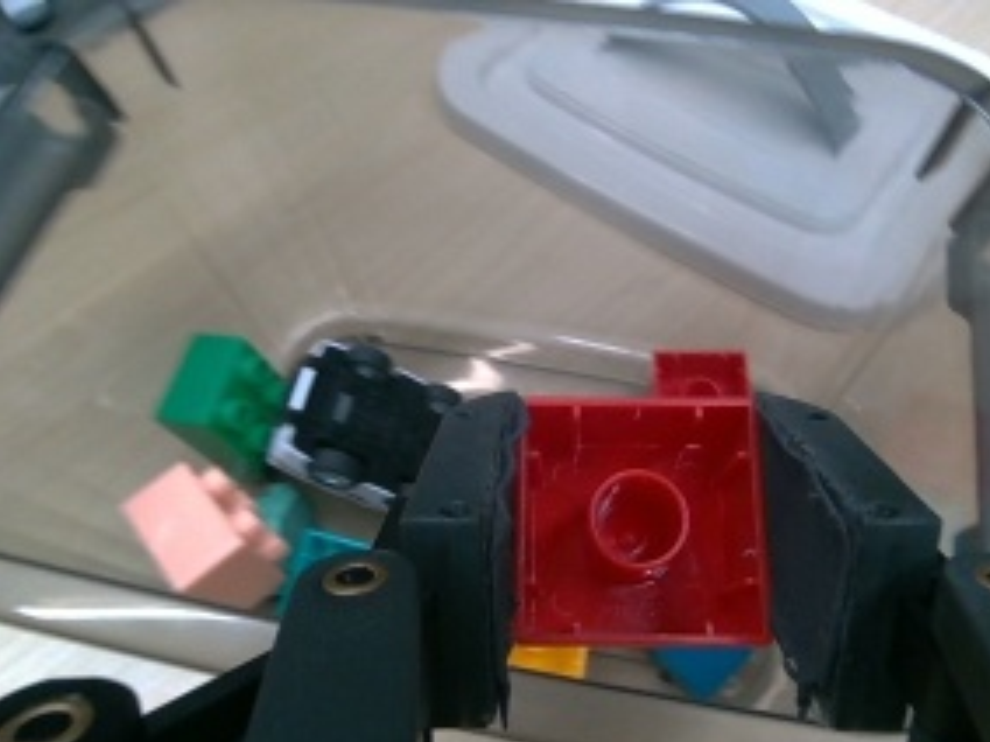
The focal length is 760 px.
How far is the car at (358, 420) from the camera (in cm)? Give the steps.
True size ≈ 4.5 cm
Edge pixels: (319, 489), (391, 364)
Size in the image = √((391 - 319)² + (489 - 364)²) = 144 px
Depth = focal length · true size / size in the image = 760 · 4.5 / 144 = 23.8 cm
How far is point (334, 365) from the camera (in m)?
0.232
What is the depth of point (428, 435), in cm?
24.5
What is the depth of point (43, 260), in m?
0.190
